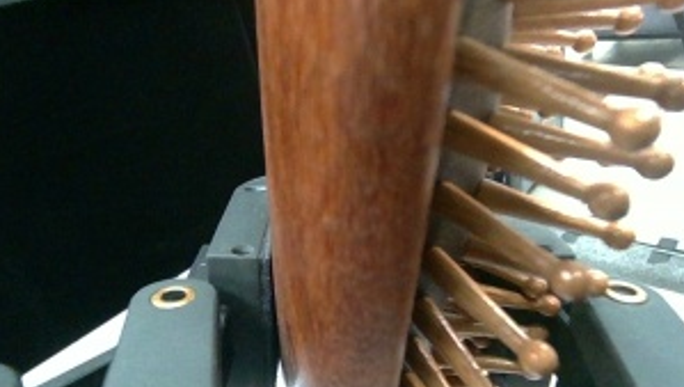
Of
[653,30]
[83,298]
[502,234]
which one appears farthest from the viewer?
[653,30]

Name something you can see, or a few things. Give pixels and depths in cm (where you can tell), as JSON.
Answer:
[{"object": "brush", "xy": [353, 216]}, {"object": "round-tipped wooden bristles", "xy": [534, 163], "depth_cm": 6.1}]

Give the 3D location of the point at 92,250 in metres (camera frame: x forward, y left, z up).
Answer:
(1.174, 0.600, -0.138)

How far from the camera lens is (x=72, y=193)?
3.662 ft

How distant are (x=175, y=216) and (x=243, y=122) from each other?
0.32 m

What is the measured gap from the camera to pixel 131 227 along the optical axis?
4.007 ft

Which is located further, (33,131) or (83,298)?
(83,298)

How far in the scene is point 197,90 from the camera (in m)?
1.27

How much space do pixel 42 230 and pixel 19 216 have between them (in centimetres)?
5.5

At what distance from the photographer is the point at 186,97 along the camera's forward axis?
4.091 ft

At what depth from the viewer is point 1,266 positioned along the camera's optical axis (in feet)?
3.46

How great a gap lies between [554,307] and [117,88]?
1.21m

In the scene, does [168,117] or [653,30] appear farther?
[653,30]

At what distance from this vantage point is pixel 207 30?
1.25 meters

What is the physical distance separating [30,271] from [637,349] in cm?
128.2

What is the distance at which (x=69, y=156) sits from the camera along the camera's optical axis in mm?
1095

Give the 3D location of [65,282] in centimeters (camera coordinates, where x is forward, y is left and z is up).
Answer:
(114.9, 65.6, -21.2)

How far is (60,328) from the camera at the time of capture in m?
1.17
